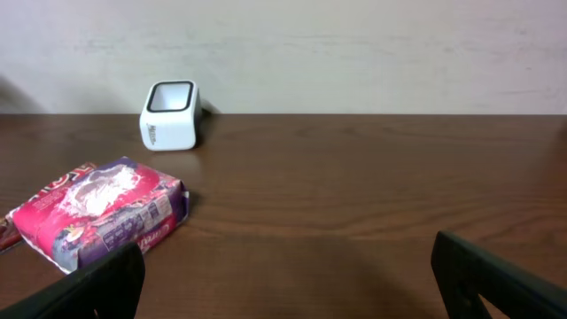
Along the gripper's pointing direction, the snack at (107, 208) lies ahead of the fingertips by 6.3 inches.
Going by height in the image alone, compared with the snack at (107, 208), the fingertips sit lower.
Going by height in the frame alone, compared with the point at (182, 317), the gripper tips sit higher.
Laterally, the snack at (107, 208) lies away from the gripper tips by 6.7 inches left.
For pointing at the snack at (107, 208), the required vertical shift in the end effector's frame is down.
